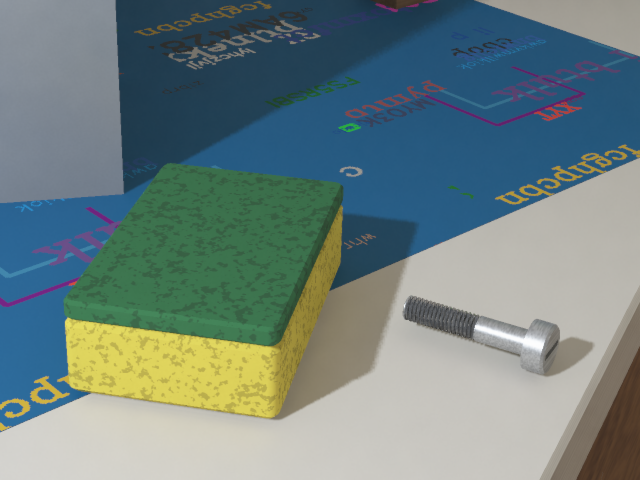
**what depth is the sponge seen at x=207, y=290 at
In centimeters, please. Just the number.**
37.2

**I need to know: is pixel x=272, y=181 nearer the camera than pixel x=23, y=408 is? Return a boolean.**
false

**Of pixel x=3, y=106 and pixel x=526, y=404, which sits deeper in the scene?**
pixel x=3, y=106

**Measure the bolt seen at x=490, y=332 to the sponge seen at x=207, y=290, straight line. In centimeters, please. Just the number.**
8.5

